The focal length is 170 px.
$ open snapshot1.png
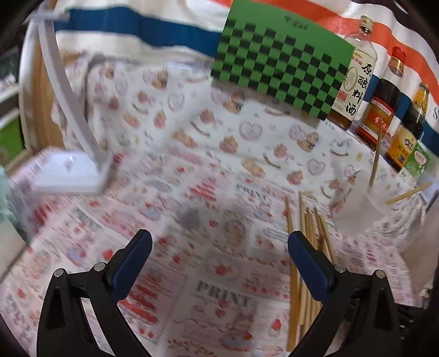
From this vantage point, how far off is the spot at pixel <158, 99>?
approximately 25.0cm
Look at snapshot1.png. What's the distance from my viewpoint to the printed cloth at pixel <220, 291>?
approximately 13.3cm
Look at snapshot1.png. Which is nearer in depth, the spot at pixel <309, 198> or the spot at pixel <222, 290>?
the spot at pixel <222, 290>
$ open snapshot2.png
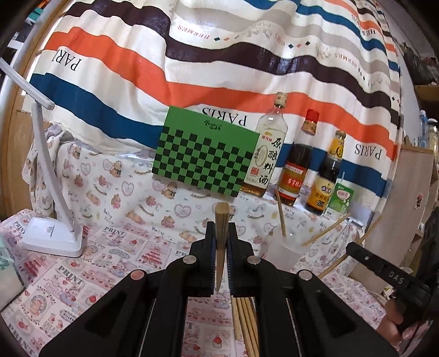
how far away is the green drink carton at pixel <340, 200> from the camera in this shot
approximately 40.9cm
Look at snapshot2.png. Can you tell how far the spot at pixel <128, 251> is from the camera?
approximately 26.3cm
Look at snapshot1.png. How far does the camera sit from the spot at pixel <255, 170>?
approximately 29.4cm
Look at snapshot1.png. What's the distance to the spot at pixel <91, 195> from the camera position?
approximately 17.6cm
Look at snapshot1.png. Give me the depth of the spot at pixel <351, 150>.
approximately 21.9cm
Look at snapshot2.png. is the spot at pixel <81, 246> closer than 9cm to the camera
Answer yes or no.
no
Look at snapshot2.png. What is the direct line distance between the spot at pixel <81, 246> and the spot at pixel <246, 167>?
approximately 33.9cm
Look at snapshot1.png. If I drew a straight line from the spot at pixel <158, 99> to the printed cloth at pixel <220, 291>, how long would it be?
approximately 28.9cm
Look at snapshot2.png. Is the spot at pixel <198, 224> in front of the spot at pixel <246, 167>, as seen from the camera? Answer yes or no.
no
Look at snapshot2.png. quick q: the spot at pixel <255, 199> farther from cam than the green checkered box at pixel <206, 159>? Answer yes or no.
yes
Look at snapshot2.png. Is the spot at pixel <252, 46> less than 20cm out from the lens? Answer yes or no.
no
